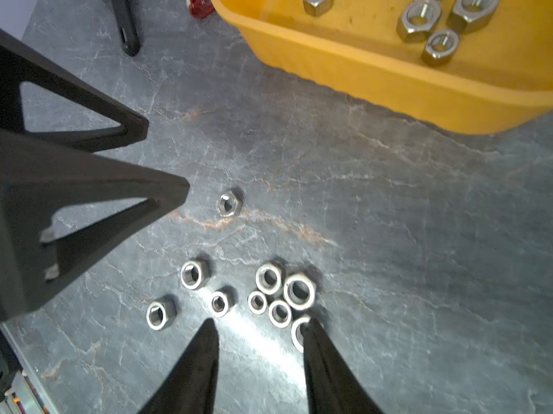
How far off is pixel <455, 178> from whoever took this picture? Use cm. No need to be exact. 16 cm.
How far off is pixel <220, 188> from whoever took this picture? Use cm. No need to be exact. 21 cm.
How far off is pixel <383, 175> from whoever took this picture? Use cm. No need to be exact. 18 cm.
How far off is pixel <170, 282> from whoever took this picture? Use cm. No need to be exact. 22 cm.
How far off is pixel <67, 302> from whoever took this picture? Use cm. No need to be exact. 25 cm.
